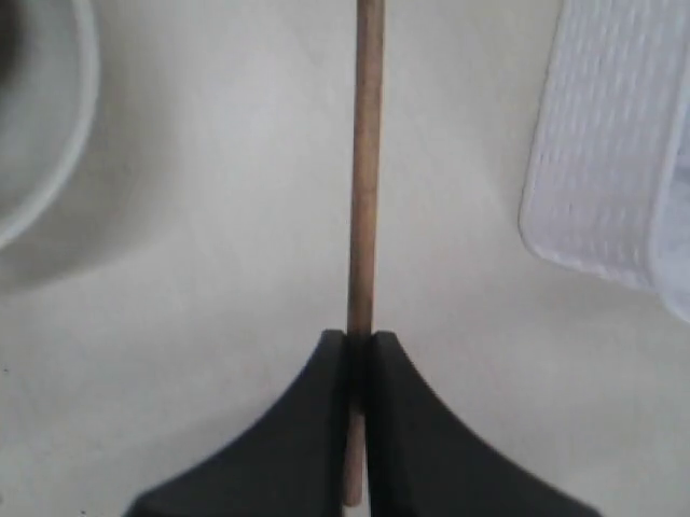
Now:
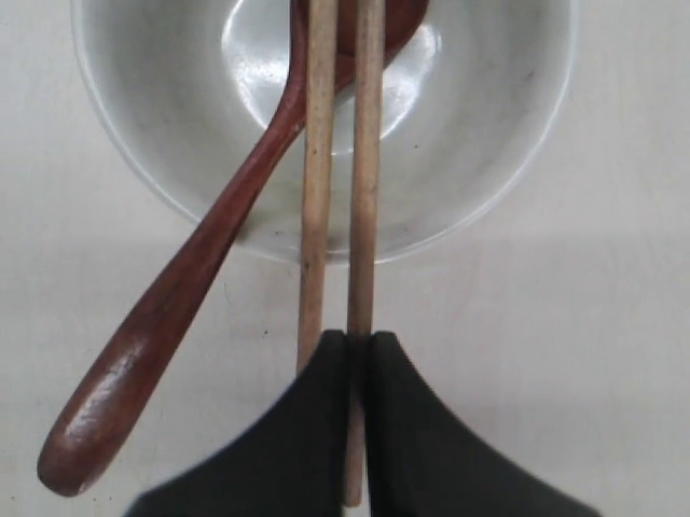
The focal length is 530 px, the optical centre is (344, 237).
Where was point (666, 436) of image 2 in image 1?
[446, 339]
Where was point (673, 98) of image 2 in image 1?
[328, 29]
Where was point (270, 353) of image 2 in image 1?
[26, 385]
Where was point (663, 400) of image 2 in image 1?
[429, 305]
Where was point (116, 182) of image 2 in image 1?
out of view
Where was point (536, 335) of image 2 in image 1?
[285, 283]
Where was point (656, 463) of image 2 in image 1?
[447, 367]
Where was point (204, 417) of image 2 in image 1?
out of view
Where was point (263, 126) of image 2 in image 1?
out of view
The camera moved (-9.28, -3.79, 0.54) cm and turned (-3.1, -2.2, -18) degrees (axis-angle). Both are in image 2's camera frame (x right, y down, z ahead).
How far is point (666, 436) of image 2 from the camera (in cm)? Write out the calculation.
Same point in image 1: (446, 339)
Lens distortion: small
Without the rotation = (446, 339) rotated by (3.1, 2.2, 18) degrees = (434, 340)
Shift in x = 434 - 666 = -232 px
Pixels from centre = 434 - 344 = 90 px
Depth = (focal length * move right - pixels from centre * move ahead) / shift = (530 * (-9.28) - 90 * 0.54) / (-232) = (-4918.4 - 48.6) / (-232) = -4967 / (-232) = 21.4 cm
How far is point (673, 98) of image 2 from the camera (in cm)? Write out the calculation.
Same point in image 1: (328, 29)
Lens distortion: small
Without the rotation = (328, 29) rotated by (3.1, 2.2, 18) degrees = (419, 4)
Shift in x = 419 - 673 = -254 px
Pixels from centre = 419 - 344 = 75 px
Depth = (focal length * move right - pixels from centre * move ahead) / shift = (530 * (-9.28) - 75 * 0.54) / (-254) = (-4918.4 - 40.5) / (-254) = -4958.9 / (-254) = 19.5 cm
